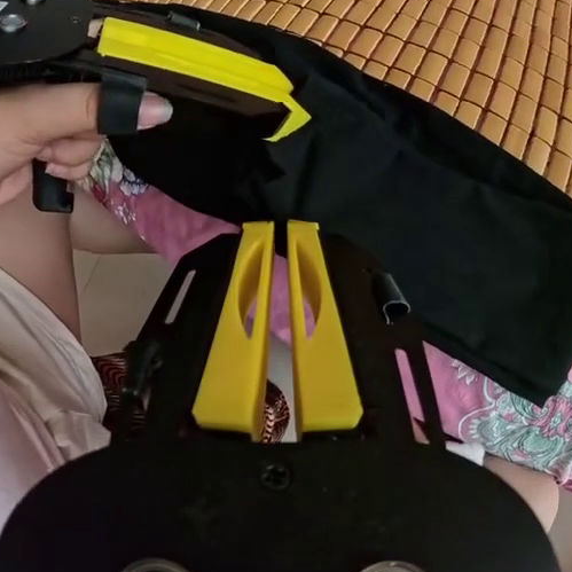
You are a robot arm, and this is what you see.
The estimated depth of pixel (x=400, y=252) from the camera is 0.22 m.
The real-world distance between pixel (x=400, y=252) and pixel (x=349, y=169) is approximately 0.07 m.
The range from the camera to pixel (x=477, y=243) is 0.21 m.
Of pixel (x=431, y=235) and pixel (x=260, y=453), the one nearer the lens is pixel (x=260, y=453).
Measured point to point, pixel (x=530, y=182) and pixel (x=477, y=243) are 0.07 m apart.
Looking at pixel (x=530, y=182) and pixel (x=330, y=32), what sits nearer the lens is pixel (x=530, y=182).
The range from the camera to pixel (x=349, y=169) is 0.21 m.
